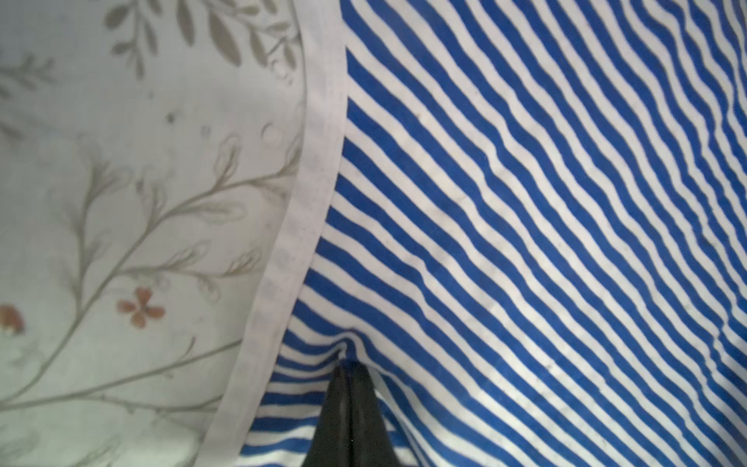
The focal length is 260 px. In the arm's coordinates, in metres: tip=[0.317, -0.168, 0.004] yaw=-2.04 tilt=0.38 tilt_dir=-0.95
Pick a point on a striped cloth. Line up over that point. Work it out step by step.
Striped cloth: at (527, 276)
Where the gripper would land: (351, 380)
Error right in the image ≈ 0.071 m
Error up in the image ≈ 0.033 m
Image right, in the arm's axes = (cos(yaw), sin(yaw)) = (cos(-2.04), sin(-2.04)) = (-0.452, -0.892)
Image up, in the arm's axes = (-sin(yaw), cos(yaw)) = (0.892, -0.452)
Move = error right × image right + error up × image up = 0.071 × (-0.452, -0.892) + 0.033 × (0.892, -0.452) = (-0.003, -0.078) m
Target = tip + move = (0.317, -0.168) + (-0.003, -0.078) = (0.314, -0.246) m
Length of the move = √((-0.003)² + (-0.078)²) = 0.078 m
Lined up to begin with (within 0.02 m)? 0.078 ≥ 0.02, so no
